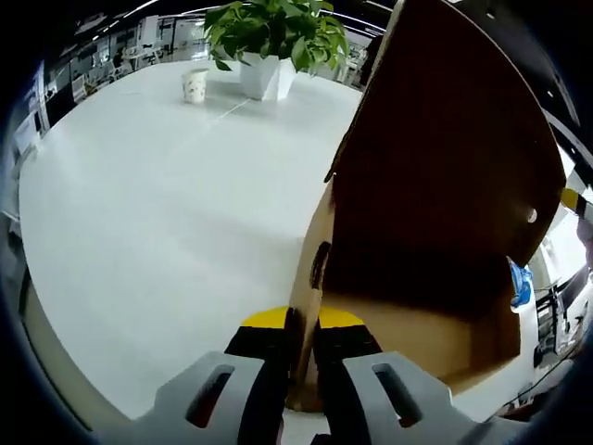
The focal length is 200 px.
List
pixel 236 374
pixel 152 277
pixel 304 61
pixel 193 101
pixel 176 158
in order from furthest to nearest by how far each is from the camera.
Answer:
1. pixel 193 101
2. pixel 304 61
3. pixel 176 158
4. pixel 152 277
5. pixel 236 374

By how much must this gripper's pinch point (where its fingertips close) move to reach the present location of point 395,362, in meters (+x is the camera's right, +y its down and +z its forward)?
(0.036, 0.002, -0.073)

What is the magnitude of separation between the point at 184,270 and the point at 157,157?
201mm

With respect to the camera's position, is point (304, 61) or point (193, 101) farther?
point (193, 101)

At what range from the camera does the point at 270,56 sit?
30.6 cm

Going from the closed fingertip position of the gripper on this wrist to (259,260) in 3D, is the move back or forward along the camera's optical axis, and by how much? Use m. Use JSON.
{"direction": "forward", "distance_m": 0.062}

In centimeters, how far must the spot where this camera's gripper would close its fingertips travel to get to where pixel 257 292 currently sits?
6.0

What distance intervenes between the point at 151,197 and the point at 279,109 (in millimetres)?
342

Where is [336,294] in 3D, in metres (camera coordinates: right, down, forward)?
(0.031, 0.070, 0.176)

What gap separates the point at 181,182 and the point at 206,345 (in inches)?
7.73

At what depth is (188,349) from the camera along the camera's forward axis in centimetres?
11.8

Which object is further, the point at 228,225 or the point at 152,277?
the point at 228,225

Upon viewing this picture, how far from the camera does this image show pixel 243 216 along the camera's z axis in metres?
0.211

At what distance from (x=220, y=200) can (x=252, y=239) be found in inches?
2.57

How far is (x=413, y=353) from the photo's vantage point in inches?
5.85

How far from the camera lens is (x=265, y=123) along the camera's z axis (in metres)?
0.347

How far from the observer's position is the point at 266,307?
0.528 ft

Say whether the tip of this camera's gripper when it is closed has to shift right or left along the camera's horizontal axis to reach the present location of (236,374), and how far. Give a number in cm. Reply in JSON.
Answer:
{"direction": "left", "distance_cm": 2.0}

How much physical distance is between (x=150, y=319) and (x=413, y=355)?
0.864ft

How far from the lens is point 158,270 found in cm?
14.9

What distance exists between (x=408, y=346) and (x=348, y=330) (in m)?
0.141

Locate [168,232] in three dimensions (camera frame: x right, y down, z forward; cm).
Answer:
(-14.6, 1.2, 17.4)

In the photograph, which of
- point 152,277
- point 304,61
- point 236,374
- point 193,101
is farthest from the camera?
point 193,101

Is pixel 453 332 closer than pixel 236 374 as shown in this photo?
No

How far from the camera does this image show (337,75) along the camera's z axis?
2.396 meters

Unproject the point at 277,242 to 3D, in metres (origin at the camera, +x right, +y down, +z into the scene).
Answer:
(-0.027, 0.022, 0.203)

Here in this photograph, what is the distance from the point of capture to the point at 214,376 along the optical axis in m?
0.047
